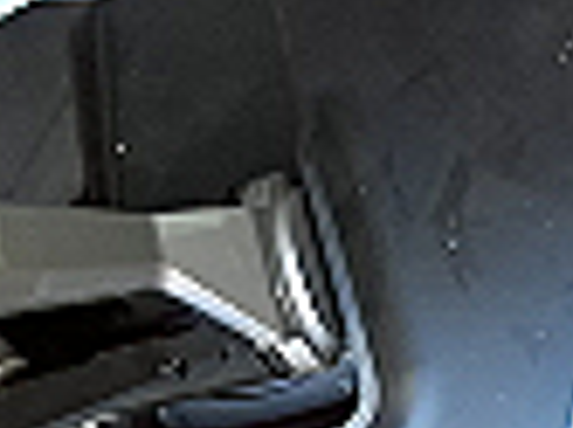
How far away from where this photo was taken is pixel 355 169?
410 mm

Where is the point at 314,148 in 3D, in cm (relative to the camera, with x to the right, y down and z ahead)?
(2.0, -4.6, 42.4)

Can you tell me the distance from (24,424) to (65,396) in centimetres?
1.9

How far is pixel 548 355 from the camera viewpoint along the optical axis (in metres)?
0.350

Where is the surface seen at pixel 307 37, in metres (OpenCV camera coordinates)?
(0.015, -0.127, 0.441)

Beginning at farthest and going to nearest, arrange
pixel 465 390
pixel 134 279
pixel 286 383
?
pixel 286 383 > pixel 465 390 > pixel 134 279

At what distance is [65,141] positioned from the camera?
19.87 inches

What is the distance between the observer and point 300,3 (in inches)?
17.66

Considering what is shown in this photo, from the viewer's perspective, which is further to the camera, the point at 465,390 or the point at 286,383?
the point at 286,383

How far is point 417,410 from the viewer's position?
1.216 feet

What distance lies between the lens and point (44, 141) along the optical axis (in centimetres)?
51.2

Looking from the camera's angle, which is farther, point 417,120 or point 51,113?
point 51,113

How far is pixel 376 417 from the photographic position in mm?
372

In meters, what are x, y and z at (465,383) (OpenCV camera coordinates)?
(0.110, 0.103, 0.364)

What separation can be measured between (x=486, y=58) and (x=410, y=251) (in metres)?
0.134

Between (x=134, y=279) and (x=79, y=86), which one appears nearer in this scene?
(x=134, y=279)

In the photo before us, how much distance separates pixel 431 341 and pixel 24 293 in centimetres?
25.7

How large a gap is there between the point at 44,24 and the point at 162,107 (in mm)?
133

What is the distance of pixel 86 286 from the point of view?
225 mm

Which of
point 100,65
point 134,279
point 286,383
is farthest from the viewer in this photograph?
point 100,65

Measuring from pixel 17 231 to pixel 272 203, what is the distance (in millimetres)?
173

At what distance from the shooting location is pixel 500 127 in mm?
381

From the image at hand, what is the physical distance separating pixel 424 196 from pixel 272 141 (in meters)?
0.131
